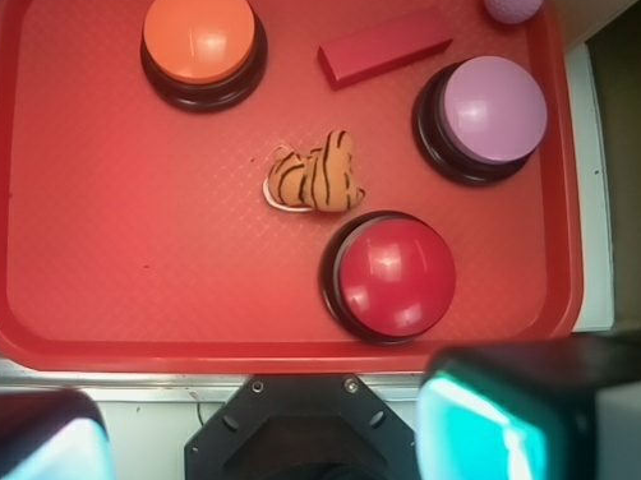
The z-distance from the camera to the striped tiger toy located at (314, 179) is 25.2 centimetres.
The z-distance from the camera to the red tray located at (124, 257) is 28.1 centimetres.
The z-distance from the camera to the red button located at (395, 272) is 24.8 centimetres.
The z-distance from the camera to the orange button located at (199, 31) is 25.9 centimetres.
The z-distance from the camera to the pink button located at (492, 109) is 25.8 centimetres.
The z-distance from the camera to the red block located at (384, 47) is 28.2 centimetres.
